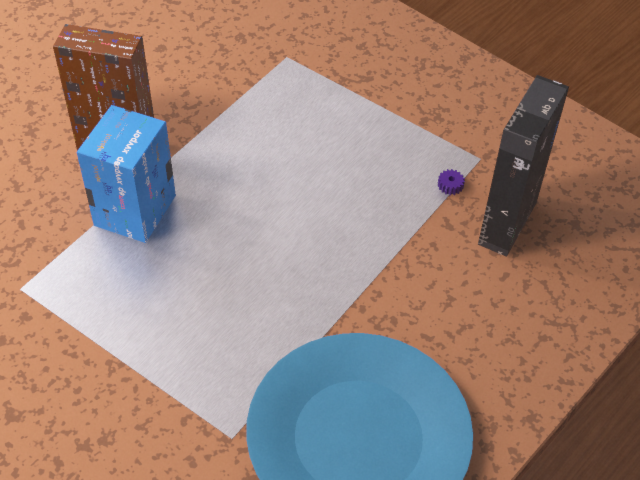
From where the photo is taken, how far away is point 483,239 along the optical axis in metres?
1.153

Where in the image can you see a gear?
(451, 182)

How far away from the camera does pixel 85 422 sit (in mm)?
1019

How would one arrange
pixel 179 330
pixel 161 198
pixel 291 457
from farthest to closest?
1. pixel 161 198
2. pixel 179 330
3. pixel 291 457

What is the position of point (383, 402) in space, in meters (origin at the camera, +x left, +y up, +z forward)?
(-0.063, -0.160, 1.035)

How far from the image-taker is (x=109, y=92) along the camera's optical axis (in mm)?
1147

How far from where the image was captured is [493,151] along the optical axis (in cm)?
125.4

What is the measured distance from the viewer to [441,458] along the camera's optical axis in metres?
0.990

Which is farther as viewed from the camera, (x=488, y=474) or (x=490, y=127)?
(x=490, y=127)

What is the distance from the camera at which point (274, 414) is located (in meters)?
1.015

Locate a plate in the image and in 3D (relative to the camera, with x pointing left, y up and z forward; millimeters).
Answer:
[358, 414], at (-38, -170, 1026)

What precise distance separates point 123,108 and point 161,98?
0.141m

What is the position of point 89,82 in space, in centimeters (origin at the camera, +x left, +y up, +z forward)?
(25.0, 17.1, 114.1)

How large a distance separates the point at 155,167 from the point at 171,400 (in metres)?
0.250

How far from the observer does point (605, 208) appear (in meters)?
1.202

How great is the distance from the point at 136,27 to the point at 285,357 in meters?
0.558

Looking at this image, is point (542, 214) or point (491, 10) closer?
point (542, 214)

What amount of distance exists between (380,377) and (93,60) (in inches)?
17.68

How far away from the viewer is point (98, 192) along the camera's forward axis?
1.115 meters
